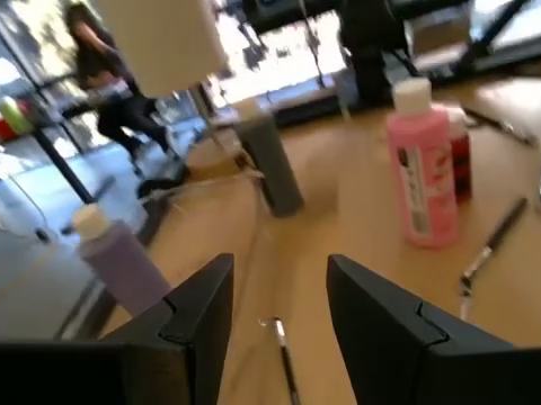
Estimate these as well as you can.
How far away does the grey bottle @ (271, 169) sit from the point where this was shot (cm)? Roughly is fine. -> about 46 centimetres
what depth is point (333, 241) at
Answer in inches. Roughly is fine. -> about 17 inches
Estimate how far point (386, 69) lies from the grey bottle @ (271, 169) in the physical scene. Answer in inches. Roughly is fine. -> about 14 inches
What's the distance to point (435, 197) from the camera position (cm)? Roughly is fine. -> about 34 centimetres
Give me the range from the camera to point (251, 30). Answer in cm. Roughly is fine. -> about 113 centimetres
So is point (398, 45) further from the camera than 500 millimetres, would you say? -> yes
